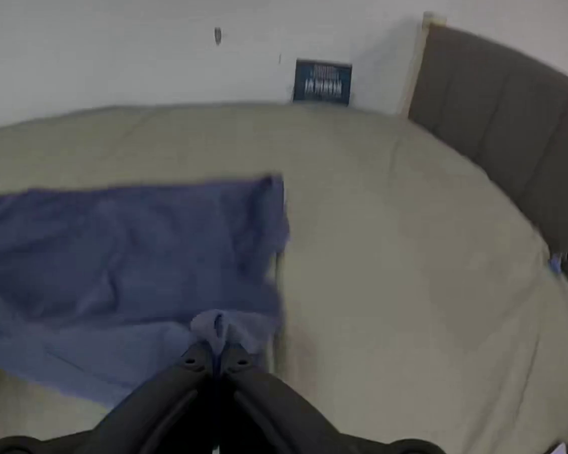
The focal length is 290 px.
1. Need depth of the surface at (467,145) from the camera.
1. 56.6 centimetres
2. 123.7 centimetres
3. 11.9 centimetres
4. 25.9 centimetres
1
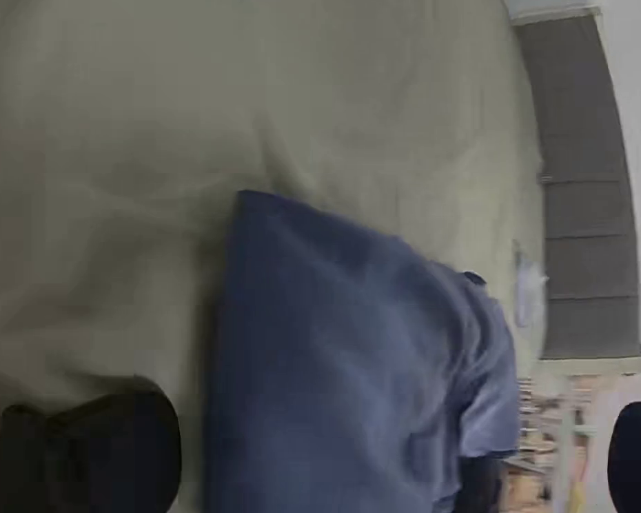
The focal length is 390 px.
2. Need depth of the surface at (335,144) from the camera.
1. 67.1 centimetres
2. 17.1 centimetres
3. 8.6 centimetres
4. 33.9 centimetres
2
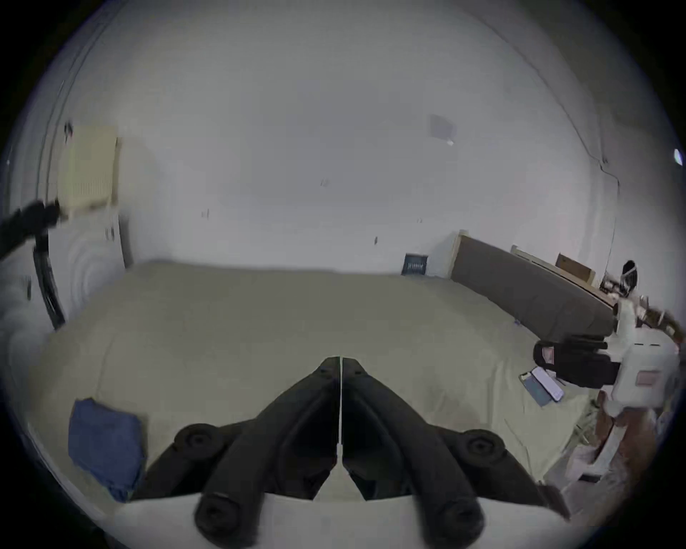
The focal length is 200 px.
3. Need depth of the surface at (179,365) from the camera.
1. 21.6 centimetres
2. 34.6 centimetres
2
